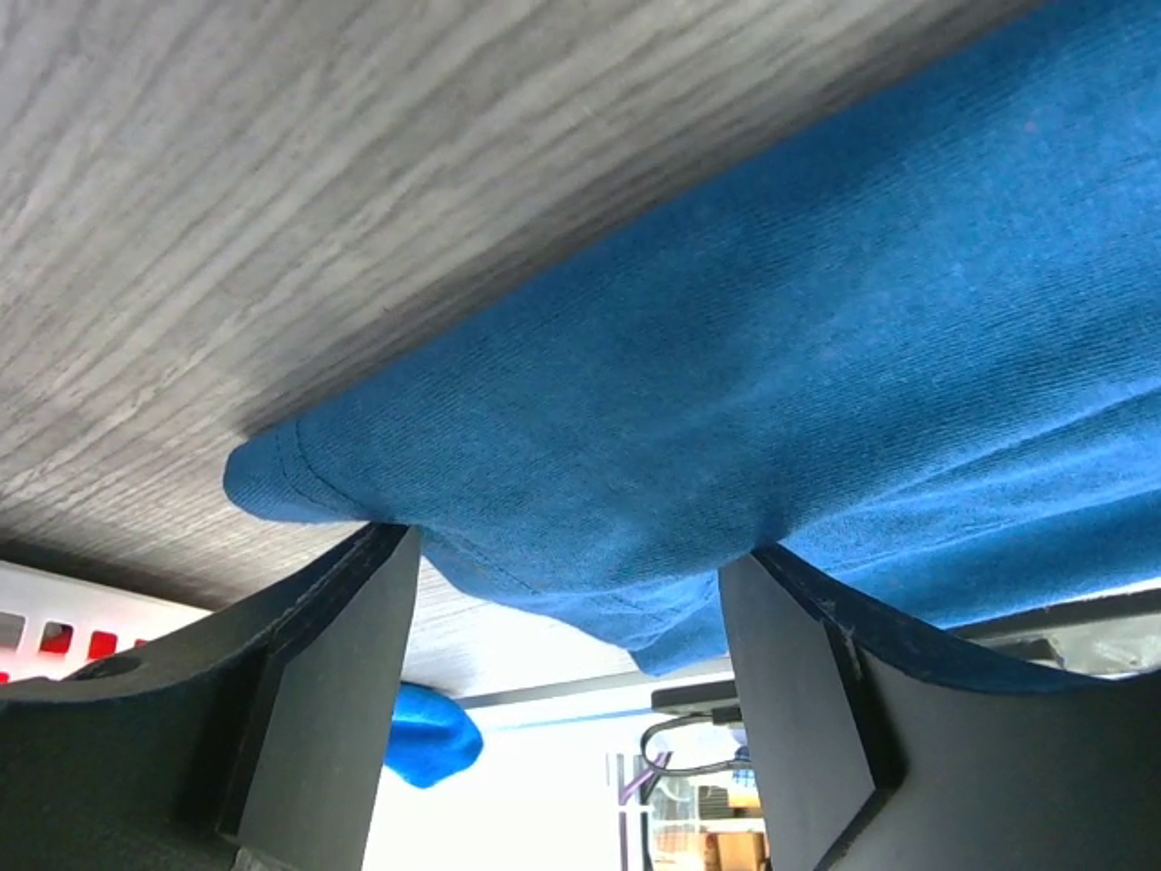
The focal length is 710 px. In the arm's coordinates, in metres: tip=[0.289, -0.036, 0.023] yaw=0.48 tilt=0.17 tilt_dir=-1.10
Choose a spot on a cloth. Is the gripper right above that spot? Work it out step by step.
Cloth: pixel (438, 743)
Where the gripper would land: (566, 526)
Gap right in the picture ≈ -0.071 m
Gap up in the picture ≈ -0.275 m
Picture right, in the arm's axes = (cos(yaw), sin(yaw)) = (cos(0.48), sin(0.48)) = (0.887, 0.462)
Picture up, in the arm's axes = (-sin(yaw), cos(yaw)) = (-0.462, 0.887)
Move = gap right * picture right + gap up * picture up = -0.071 * (0.887, 0.462) + (-0.275) * (-0.462, 0.887) = (0.064, -0.277) m
New position = tip + move = (0.289, -0.036) + (0.064, -0.277) = (0.353, -0.313) m
Distance to move = sqrt(0.064^2 + (-0.277)^2) = 0.284 m
Lined up (within 0.02 m)? 0.284 >= 0.02, so no
